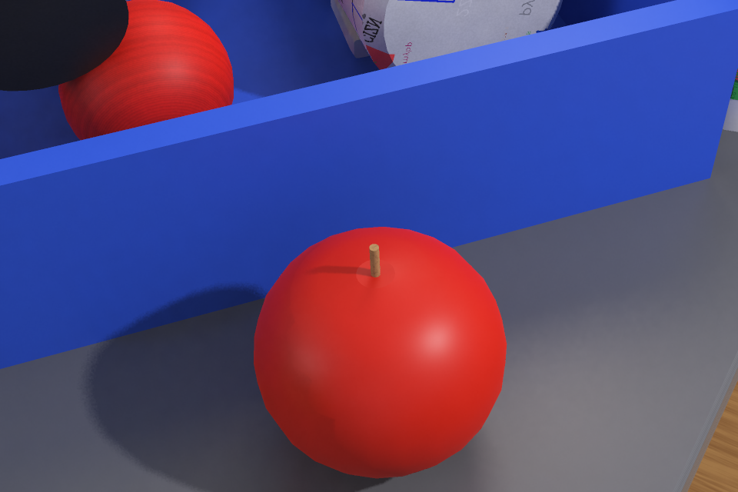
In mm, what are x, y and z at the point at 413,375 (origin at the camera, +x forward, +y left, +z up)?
(285, -11, -33)

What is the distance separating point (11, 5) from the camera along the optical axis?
0.338 metres

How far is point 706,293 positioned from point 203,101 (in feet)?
0.595

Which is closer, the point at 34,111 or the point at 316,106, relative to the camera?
the point at 316,106

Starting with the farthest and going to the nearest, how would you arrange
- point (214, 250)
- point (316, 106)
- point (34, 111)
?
point (34, 111), point (214, 250), point (316, 106)

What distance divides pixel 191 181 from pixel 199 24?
8.5cm

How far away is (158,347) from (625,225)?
0.166 metres

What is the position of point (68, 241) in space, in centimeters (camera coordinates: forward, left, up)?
(33.3, 8.9, 0.1)

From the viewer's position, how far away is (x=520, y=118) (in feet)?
1.169

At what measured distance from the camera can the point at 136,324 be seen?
36.7 cm

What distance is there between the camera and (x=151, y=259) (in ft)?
1.144

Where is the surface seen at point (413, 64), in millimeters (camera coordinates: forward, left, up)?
(340, -14, 55)

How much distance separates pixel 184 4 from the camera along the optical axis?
492mm

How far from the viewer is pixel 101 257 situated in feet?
1.121

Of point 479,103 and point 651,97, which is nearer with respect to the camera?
point 479,103

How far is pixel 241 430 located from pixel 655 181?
17.2 cm

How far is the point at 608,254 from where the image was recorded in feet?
1.262

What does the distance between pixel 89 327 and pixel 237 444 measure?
0.212ft

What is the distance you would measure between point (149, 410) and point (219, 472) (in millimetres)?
33

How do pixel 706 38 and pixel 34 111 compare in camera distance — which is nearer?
pixel 706 38

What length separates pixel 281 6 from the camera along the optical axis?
1.599 ft

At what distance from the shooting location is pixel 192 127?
324 mm

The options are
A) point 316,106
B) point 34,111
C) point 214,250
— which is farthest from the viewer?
point 34,111
